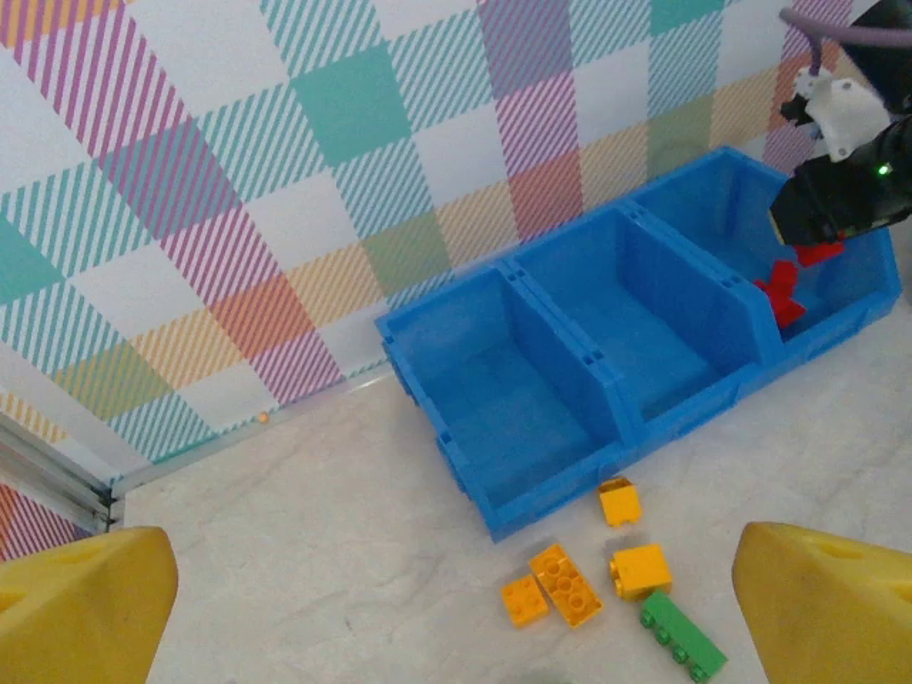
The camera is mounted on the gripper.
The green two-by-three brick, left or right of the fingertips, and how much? right 17 centimeters
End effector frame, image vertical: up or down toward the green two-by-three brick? down
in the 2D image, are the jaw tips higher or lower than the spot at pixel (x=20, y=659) higher
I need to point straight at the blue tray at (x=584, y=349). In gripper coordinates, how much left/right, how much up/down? right 12 centimeters and down 15 centimeters
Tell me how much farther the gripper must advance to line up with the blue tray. 38 centimeters
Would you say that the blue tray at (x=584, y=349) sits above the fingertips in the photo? yes
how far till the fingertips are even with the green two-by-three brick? 21 centimeters
